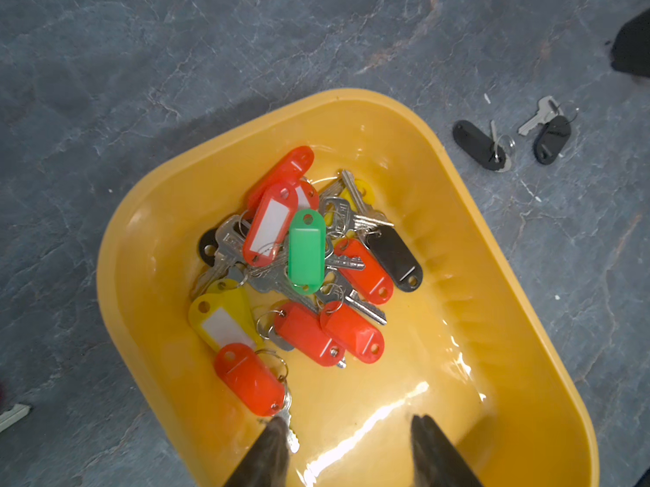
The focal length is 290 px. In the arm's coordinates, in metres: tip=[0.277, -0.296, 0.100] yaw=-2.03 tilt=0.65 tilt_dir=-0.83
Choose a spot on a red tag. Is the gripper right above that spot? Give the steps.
Red tag: pixel (345, 324)
Going straight down, the gripper lands at: (310, 369)
Gap right in the picture ≈ 0.020 m
Gap up in the picture ≈ 0.025 m
Picture right, in the arm's axes = (cos(yaw), sin(yaw)) = (cos(-2.03), sin(-2.03)) = (-0.443, -0.896)
Picture up, in the arm's axes = (-sin(yaw), cos(yaw)) = (0.896, -0.443)
Move = gap right × picture right + gap up × picture up = 0.020 × (-0.443, -0.896) + 0.025 × (0.896, -0.443) = (0.014, -0.029) m
Target = tip + move = (0.277, -0.296) + (0.014, -0.029) = (0.291, -0.325) m
Distance to move = √(0.014² + (-0.029)²) = 0.032 m
Lined up (within 0.02 m)? 0.032 ≥ 0.02, so no
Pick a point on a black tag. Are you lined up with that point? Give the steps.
Black tag: pixel (391, 252)
Going straight down, the gripper lands at: (310, 369)
Gap right in the picture ≈ 0.052 m
Gap up in the picture ≈ 0.070 m
Picture right, in the arm's axes = (cos(yaw), sin(yaw)) = (cos(-2.03), sin(-2.03)) = (-0.443, -0.896)
Picture up, in the arm's axes = (-sin(yaw), cos(yaw)) = (0.896, -0.443)
Move = gap right × picture right + gap up × picture up = 0.052 × (-0.443, -0.896) + 0.070 × (0.896, -0.443) = (0.040, -0.078) m
Target = tip + move = (0.277, -0.296) + (0.040, -0.078) = (0.317, -0.374) m
Distance to move = √(0.040² + (-0.078)²) = 0.088 m
Lined up (within 0.02 m)? 0.088 ≥ 0.02, so no
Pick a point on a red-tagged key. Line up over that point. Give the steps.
Red-tagged key: pixel (240, 368)
Going straight down, the gripper lands at: (310, 369)
Gap right in the picture ≈ -0.041 m
Gap up in the picture ≈ 0.004 m
Picture right, in the arm's axes = (cos(yaw), sin(yaw)) = (cos(-2.03), sin(-2.03)) = (-0.443, -0.896)
Picture up, in the arm's axes = (-sin(yaw), cos(yaw)) = (0.896, -0.443)
Move = gap right × picture right + gap up × picture up = -0.041 × (-0.443, -0.896) + 0.004 × (0.896, -0.443) = (0.022, 0.035) m
Target = tip + move = (0.277, -0.296) + (0.022, 0.035) = (0.299, -0.261) m
Distance to move = √(0.022² + 0.035²) = 0.041 m
Lined up to begin with (within 0.02 m)? 0.041 ≥ 0.02, so no
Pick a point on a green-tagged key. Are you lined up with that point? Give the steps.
Green-tagged key: pixel (307, 230)
Going straight down, the gripper lands at: (310, 369)
Gap right in the picture ≈ -0.005 m
Gap up in the picture ≈ 0.079 m
Picture right, in the arm's axes = (cos(yaw), sin(yaw)) = (cos(-2.03), sin(-2.03)) = (-0.443, -0.896)
Picture up, in the arm's axes = (-sin(yaw), cos(yaw)) = (0.896, -0.443)
Move = gap right × picture right + gap up × picture up = -0.005 × (-0.443, -0.896) + 0.079 × (0.896, -0.443) = (0.073, -0.031) m
Target = tip + move = (0.277, -0.296) + (0.073, -0.031) = (0.350, -0.327) m
Distance to move = √(0.073² + (-0.031)²) = 0.079 m
Lined up (within 0.02 m)? 0.079 ≥ 0.02, so no
